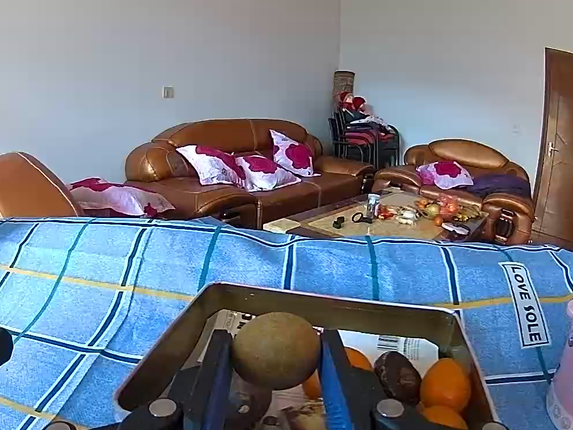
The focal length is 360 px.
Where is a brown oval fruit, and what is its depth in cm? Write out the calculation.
Pixel: (275, 351)
Opposite edges: (232, 350), (319, 350)
Size in the image = 319 − 232 = 87 px
Real size ≈ 2.7 cm
Distance = focal length × real size / size in the image = 360 × 2.7 / 87 = 11.2 cm
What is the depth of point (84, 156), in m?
2.17
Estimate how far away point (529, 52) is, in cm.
269.7
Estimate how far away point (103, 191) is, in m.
1.39
